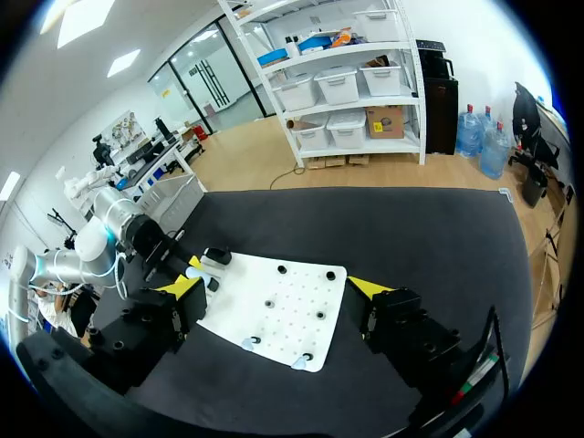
Please tell me the depth of the board at column 274, row 310 as seen from the camera. Use meters. It's 0.261 metres away.
which is nearer, the point at column 265, row 110 or the point at column 349, row 247 The point at column 349, row 247 is closer.
Estimate the distance from the camera to the point at column 226, row 67. Use meters. Maybe 2.807 metres.
In terms of distance to the camera, which is greater: the point at column 373, row 155 or the point at column 293, row 334? My answer is the point at column 373, row 155.
Check whether the point at column 175, row 188 lies at a greater depth than the point at column 278, row 181. No
In the actual world, the board at column 274, row 310 is how far from the point at column 175, row 188, in meters? Approximately 0.608 metres.
